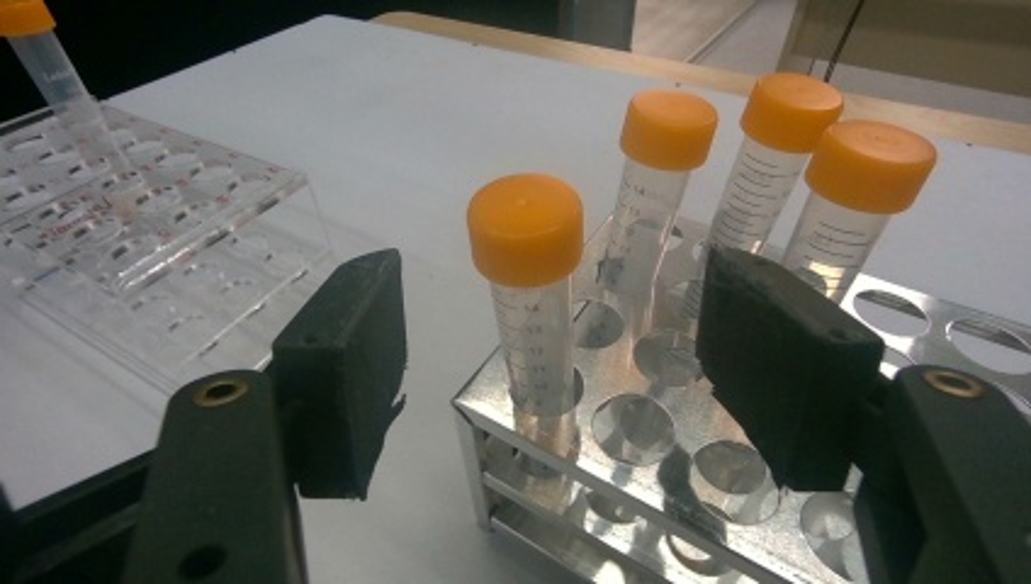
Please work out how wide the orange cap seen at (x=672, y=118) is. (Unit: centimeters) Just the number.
2.0
